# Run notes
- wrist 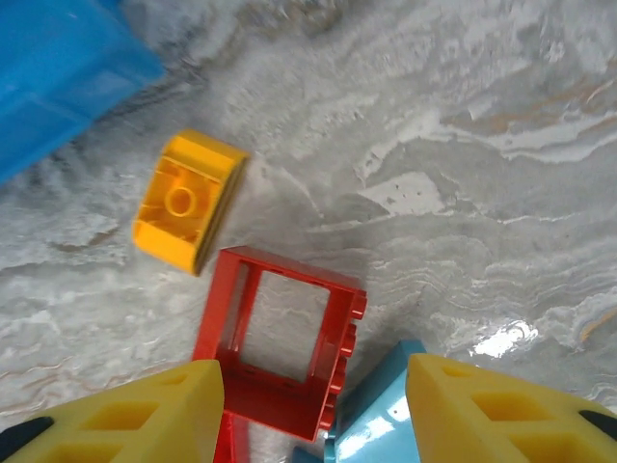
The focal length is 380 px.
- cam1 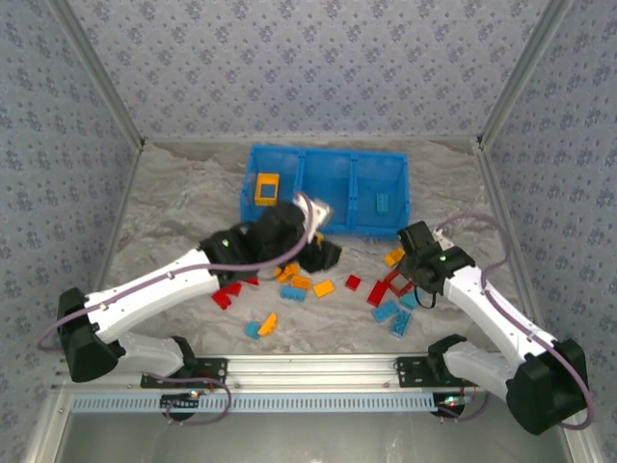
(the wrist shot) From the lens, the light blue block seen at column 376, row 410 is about 14.3cm away.
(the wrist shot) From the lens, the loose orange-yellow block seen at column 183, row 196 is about 16.4cm away.
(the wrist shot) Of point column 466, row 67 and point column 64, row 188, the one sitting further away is point column 64, row 188.
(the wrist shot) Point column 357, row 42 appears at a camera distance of 17.3cm.
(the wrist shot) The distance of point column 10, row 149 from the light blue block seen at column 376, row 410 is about 18.5cm.
